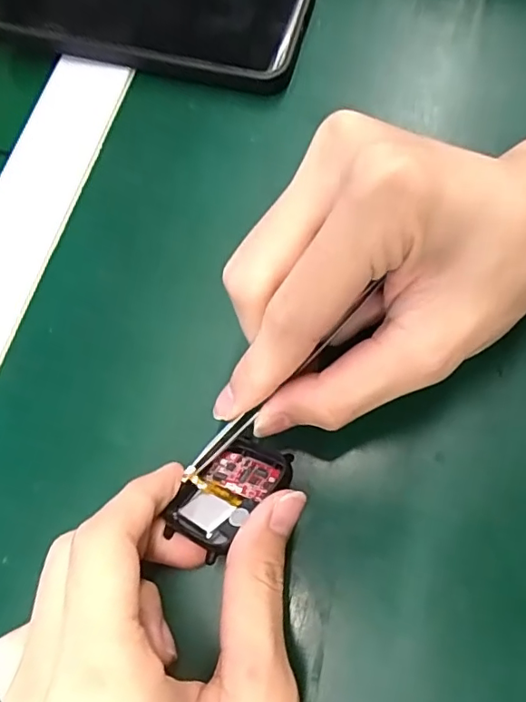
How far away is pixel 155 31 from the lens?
0.29 metres

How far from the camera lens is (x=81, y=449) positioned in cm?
22.3

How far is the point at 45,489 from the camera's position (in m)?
0.22

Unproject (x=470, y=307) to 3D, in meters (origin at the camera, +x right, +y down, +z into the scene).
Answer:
(0.067, -0.013, 0.174)

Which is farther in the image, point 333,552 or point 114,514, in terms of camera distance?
point 333,552

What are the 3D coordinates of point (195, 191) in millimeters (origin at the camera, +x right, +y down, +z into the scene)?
(-31, -73, 268)

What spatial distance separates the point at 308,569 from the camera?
195 millimetres

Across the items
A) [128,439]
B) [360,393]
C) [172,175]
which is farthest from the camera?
[172,175]

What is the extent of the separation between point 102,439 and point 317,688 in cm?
12.8

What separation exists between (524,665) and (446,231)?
152mm

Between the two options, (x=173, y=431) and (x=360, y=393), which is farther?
(x=173, y=431)

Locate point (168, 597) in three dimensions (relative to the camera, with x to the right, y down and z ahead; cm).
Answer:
(-3.5, 9.1, 19.3)

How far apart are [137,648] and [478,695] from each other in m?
0.12

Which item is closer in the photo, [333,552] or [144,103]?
[333,552]

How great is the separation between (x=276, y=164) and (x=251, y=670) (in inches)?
8.51

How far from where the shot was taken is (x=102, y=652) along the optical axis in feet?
0.43

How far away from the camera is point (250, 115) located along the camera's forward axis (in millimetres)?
279

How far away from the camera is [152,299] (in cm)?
25.1

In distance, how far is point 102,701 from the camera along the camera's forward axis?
12.2cm

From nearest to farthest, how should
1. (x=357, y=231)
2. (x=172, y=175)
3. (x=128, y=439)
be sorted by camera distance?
(x=357, y=231)
(x=128, y=439)
(x=172, y=175)

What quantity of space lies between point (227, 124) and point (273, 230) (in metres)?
0.12

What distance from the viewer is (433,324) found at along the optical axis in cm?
17.5

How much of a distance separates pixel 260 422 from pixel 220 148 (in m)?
0.15
